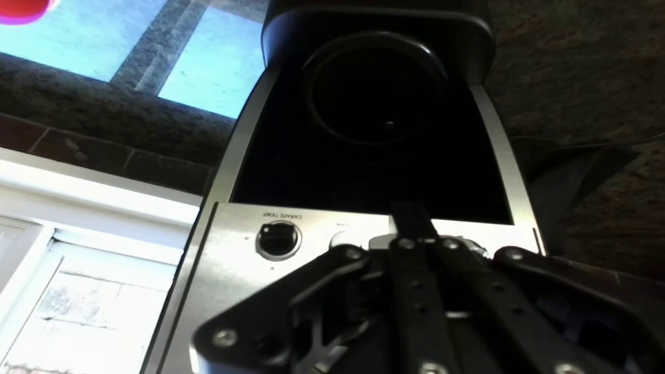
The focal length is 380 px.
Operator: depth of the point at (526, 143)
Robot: 43.9 centimeters
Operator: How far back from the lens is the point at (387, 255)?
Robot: 12.8 centimeters
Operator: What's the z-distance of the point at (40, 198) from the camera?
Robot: 46.4 centimeters
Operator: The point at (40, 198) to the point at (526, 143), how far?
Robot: 58.2 centimeters
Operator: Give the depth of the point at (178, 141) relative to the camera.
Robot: 49.0 centimeters
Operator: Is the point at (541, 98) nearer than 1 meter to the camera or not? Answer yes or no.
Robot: yes
